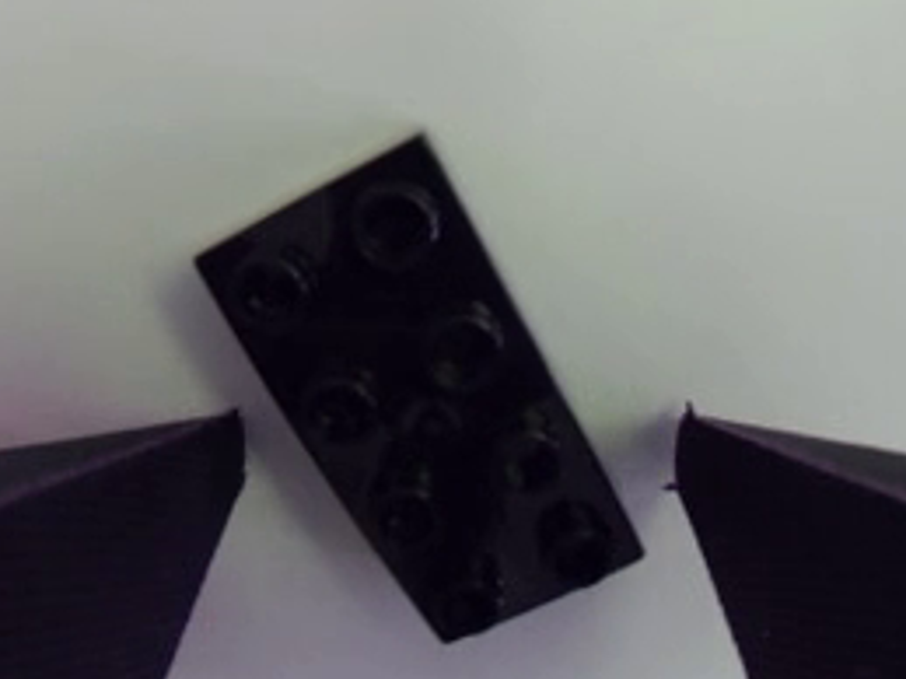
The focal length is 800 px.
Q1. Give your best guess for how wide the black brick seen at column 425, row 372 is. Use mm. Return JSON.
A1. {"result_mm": 35}

